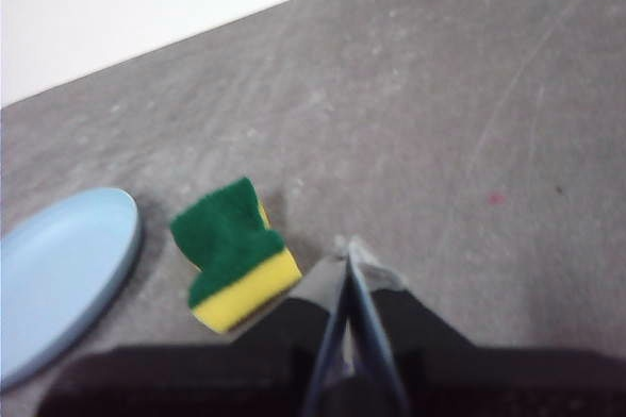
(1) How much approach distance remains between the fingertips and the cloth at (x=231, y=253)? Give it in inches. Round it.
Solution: About 6 inches, forward only.
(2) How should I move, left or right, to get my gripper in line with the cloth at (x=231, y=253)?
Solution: I'm going with left.
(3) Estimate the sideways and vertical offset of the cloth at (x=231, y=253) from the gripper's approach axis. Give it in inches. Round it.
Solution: You'd move 3 inches to the left and 4 inches down.
